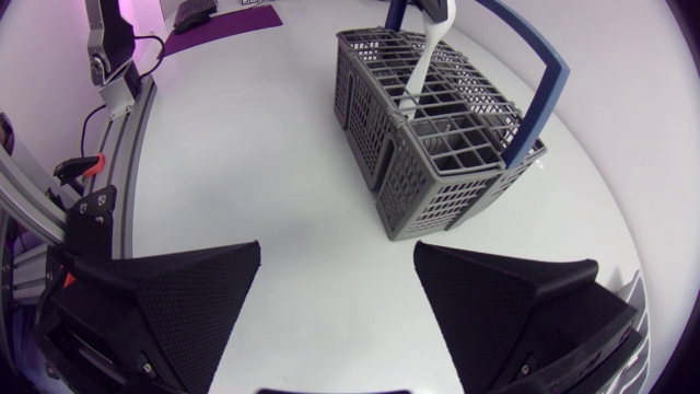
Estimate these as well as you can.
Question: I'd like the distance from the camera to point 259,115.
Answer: approximately 33.7 centimetres

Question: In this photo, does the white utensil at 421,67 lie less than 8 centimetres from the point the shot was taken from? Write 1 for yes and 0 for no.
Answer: 0

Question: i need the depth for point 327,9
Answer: approximately 64.1 centimetres

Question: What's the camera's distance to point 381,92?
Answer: approximately 19.5 centimetres

